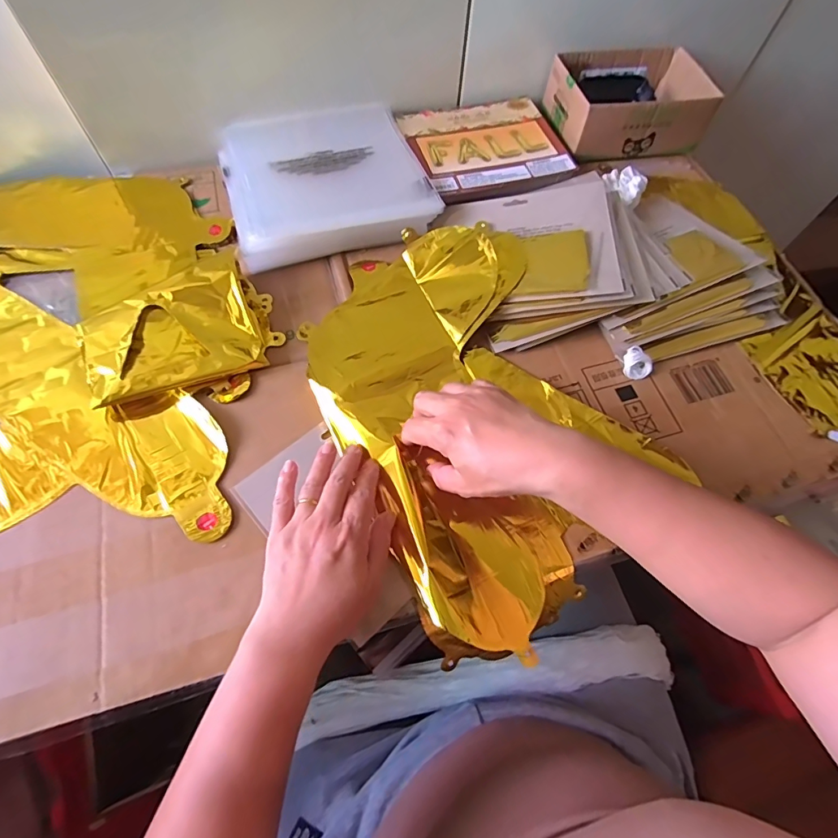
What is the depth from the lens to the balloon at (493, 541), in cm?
42.3
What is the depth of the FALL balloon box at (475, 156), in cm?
60.2
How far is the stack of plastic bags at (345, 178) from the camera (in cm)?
54.1
